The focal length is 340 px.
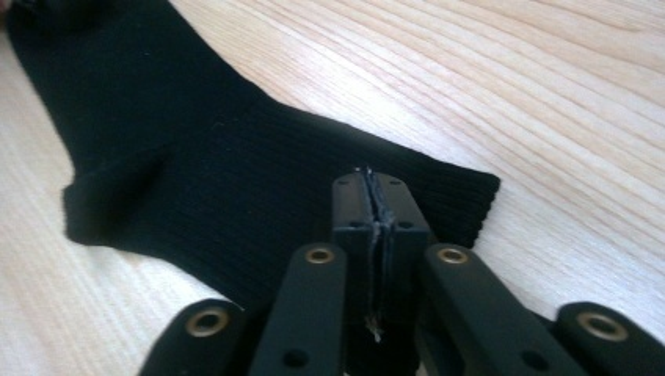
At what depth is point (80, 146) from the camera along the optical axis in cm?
14.9

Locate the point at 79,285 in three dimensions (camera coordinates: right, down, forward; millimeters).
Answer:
(-92, 36, 123)

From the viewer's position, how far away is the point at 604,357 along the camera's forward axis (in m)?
0.050

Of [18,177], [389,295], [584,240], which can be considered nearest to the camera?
[389,295]

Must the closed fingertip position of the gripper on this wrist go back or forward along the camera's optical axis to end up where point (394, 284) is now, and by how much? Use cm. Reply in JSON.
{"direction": "back", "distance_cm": 3.4}

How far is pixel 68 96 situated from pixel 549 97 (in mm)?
213

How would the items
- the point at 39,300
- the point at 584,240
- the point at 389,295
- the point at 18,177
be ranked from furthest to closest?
the point at 18,177, the point at 39,300, the point at 584,240, the point at 389,295

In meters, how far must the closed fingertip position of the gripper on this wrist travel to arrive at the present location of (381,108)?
0.045

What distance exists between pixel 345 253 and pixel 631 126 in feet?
0.369

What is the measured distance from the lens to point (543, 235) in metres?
0.105

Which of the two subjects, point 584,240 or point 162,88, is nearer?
point 584,240

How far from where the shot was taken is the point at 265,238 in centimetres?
9.7

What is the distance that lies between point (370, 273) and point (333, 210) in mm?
17

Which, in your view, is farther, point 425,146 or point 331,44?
point 331,44

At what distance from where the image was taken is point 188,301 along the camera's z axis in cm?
10.9

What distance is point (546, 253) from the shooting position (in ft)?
0.338

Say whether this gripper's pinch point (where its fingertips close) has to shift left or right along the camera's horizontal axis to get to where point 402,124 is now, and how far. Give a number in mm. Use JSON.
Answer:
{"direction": "right", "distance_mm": 18}

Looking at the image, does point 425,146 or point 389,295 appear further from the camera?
point 425,146

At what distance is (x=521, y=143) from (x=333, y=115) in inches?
2.75

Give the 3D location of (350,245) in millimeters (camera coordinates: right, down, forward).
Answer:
(4, 13, 77)

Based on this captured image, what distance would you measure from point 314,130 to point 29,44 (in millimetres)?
184

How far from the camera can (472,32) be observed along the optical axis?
14.5 cm

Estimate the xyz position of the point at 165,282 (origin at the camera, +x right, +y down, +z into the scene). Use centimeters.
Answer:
(-5.8, 3.3, 11.8)

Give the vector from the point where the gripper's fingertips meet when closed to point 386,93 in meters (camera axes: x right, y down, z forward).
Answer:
(0.013, -0.045, 0.026)

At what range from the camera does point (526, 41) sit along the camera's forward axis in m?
0.138

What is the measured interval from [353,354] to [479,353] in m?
0.039

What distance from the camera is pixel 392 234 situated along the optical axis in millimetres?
76
